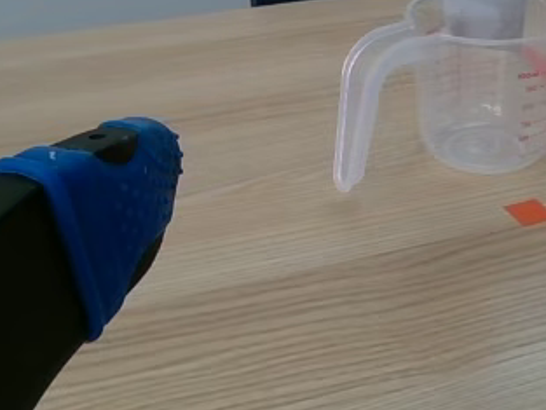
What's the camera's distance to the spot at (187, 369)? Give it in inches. 11 in
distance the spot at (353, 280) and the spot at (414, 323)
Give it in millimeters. 40 mm
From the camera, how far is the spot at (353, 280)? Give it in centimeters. 32 cm
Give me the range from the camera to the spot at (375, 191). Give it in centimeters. 38 cm
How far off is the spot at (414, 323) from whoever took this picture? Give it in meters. 0.29 m
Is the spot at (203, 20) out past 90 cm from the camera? no
